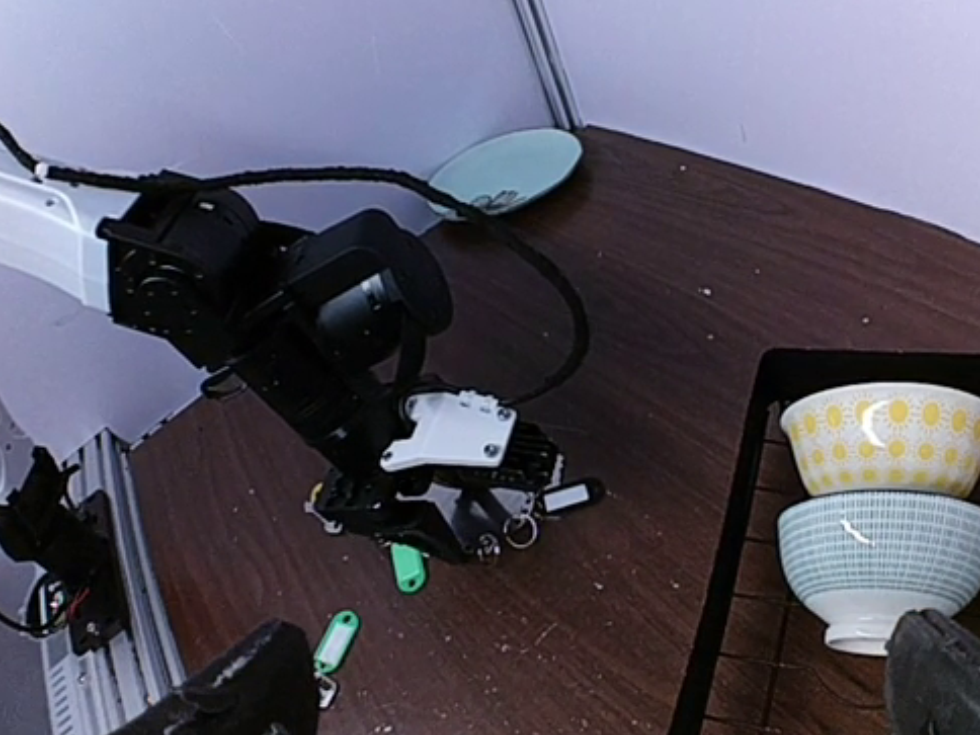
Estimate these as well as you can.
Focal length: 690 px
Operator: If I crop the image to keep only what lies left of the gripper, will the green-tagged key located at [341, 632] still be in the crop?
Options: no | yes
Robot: yes
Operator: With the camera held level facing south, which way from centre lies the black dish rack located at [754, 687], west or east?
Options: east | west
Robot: west
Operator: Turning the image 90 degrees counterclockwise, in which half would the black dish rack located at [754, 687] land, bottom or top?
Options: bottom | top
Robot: top
